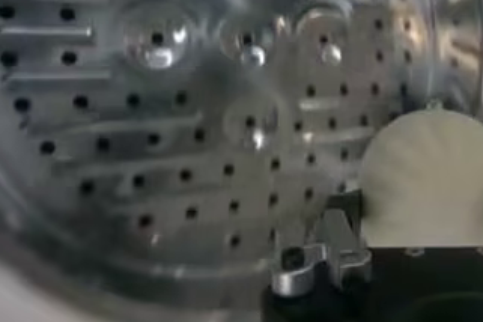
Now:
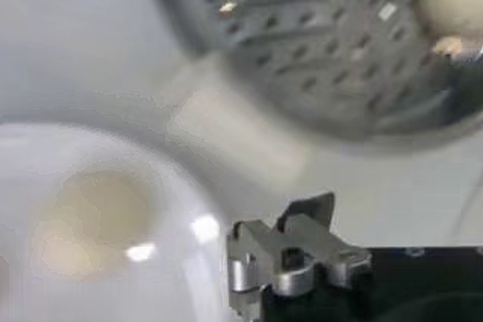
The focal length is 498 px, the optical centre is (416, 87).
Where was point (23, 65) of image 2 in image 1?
out of view
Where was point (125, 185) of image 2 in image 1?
out of view
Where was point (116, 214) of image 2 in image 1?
out of view
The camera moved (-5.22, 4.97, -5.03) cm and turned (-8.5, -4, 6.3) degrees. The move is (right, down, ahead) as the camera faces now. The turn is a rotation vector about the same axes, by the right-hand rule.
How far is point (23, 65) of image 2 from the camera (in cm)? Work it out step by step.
In image 1: out of view, so can't triangulate
Estimated depth: about 38.3 cm
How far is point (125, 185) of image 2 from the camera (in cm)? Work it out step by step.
In image 1: out of view, so can't triangulate
Estimated depth: about 41.2 cm
